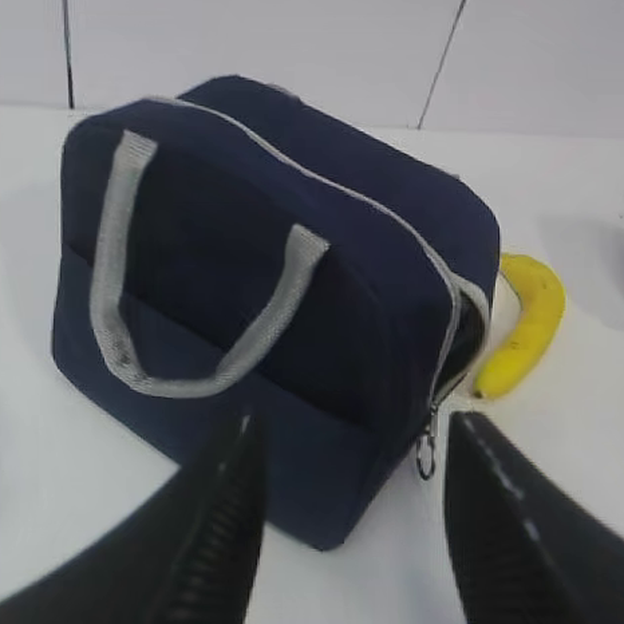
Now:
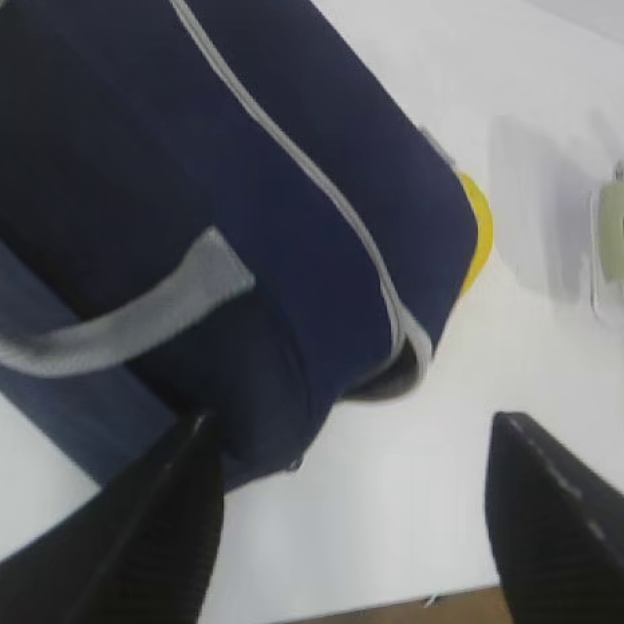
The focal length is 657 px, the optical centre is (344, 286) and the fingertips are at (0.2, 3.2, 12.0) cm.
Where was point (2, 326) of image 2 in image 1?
[184, 375]
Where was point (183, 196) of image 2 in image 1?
[276, 216]
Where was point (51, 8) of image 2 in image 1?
[178, 138]
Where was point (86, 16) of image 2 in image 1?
[197, 137]
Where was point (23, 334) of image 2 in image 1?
[199, 374]
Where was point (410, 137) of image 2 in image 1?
[422, 167]
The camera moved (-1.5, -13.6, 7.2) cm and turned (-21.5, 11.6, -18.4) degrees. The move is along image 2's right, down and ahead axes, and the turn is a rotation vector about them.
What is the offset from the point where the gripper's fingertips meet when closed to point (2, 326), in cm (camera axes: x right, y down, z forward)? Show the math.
Same point in image 1: (184, 375)
Lens distortion: small
Without the rotation = (184, 375) rotated by (21.5, -11.6, 18.4) degrees = (45, 39)
Parallax in y = 39 - 326 = -287 px
Pixels from centre = 39 - 286 = -247 px
Depth = (focal length * move down - pixels from centre * move ahead) / parallax = (657 * (-13.6) - (-247) * 7.2) / (-287) = (-8935.2 - (-1778.4)) / (-287) = -7156.8 / (-287) = 24.9 cm
Right of the camera ≈ -12.8 cm
Down from the camera ≈ 1.5 cm
From the fingertips = (right, down, depth) - fingertips = (-12.8, 1.5, 24.9) - (0.2, 3.2, 12.0) = (-13.0, -1.7, 12.9) cm
Between the fingers? no
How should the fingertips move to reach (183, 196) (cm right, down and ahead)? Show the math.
Same point in image 1: (276, 216)
Lens distortion: small
Without the rotation = (276, 216) rotated by (21.5, -11.6, 18.4) degrees = (194, -109)
Parallax in y = -109 - 196 = -305 px
Pixels from centre = -109 - 286 = -395 px
Depth = (focal length * move down - pixels from centre * move ahead) / parallax = (657 * (-13.6) - (-395) * 7.2) / (-305) = (-8935.2 - (-2844)) / (-305) = -6091.2 / (-305) = 20.0 cm
Right of the camera = (x - centre x) * depth / focal length = (183 - 344) * 20.0 / 657 = -4.9 cm
Down from the camera = (y - centre y) * depth / focal length = (196 - 286) * 20.0 / 657 = -2.7 cm
From the fingertips = (right, down, depth) - fingertips = (-4.9, -2.7, 20.0) - (0.2, 3.2, 12.0) = (-5.1, -5.9, 8.0) cm
Between the fingers? no
